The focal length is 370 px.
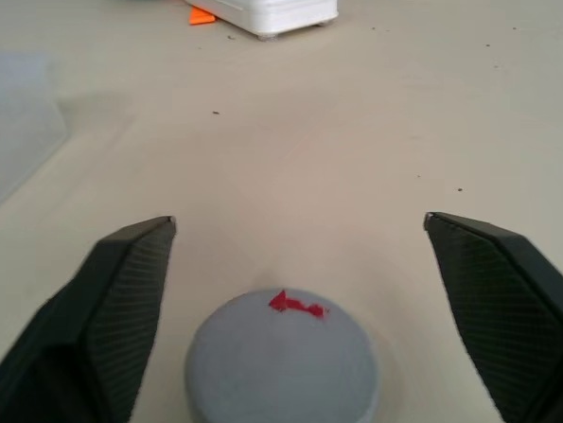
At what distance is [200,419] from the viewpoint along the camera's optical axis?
3.59 inches

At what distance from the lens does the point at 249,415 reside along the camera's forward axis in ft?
0.288

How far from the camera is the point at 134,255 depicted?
0.073 m

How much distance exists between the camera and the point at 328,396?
0.301 feet

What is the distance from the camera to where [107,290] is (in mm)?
62

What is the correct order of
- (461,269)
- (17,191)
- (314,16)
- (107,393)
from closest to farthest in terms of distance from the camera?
1. (107,393)
2. (461,269)
3. (17,191)
4. (314,16)

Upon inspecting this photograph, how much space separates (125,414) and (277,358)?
0.041 meters

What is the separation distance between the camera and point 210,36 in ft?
1.254

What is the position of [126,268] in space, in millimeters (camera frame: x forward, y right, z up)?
(69, -29, -11)

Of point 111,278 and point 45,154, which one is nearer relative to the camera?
point 111,278

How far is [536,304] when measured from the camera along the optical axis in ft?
0.208

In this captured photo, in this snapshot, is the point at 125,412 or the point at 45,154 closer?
the point at 125,412

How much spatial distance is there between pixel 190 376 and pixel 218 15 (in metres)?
0.372

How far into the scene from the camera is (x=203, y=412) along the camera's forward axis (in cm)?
9.1

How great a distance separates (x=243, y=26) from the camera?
1.156 feet

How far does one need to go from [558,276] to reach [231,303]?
8.2cm

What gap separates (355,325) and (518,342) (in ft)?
0.157

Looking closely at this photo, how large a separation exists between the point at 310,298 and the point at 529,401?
61 mm

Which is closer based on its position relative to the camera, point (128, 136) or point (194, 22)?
point (128, 136)

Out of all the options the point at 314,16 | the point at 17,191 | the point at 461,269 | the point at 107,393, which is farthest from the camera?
the point at 314,16

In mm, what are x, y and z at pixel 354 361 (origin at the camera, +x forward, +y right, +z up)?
(100, 19, -40)

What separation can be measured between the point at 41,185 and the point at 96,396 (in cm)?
18.6

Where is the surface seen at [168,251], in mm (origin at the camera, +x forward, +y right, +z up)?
(97, -29, -10)
